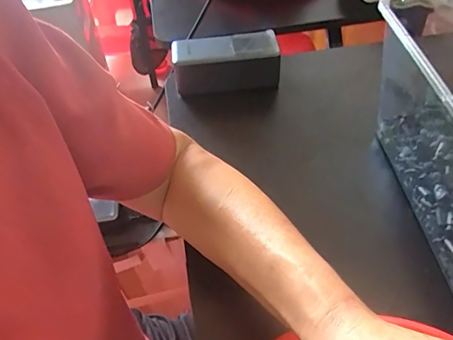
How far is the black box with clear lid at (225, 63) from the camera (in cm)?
52.6
